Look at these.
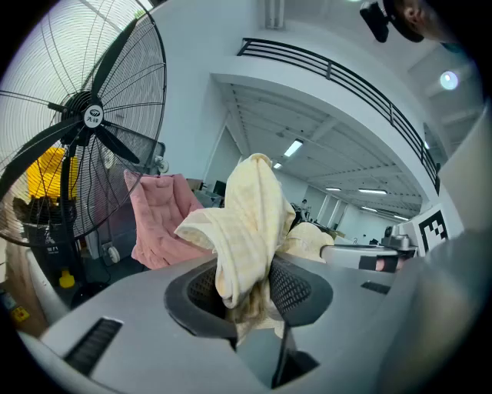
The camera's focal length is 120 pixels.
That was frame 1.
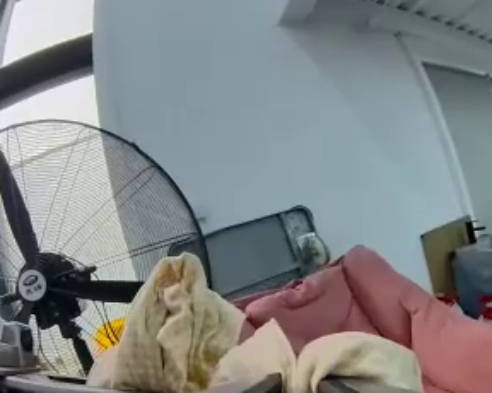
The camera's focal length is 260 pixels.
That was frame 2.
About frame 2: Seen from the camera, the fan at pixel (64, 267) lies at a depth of 0.55 metres.
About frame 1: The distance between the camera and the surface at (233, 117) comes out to 2.68 metres.
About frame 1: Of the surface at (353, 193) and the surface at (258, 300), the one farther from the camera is the surface at (353, 193).
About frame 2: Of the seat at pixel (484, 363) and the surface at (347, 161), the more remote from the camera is the surface at (347, 161).
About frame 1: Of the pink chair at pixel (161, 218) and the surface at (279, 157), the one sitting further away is the surface at (279, 157).
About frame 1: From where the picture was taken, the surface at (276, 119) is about 2.42 metres away.
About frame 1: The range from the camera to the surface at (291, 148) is 2.89 metres.
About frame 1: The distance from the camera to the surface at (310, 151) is 3.25 metres.
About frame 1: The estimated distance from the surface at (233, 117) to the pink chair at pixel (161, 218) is 2.94 metres.
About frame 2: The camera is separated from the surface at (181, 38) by 1.55 metres.
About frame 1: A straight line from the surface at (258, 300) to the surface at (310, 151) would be 4.05 metres long.
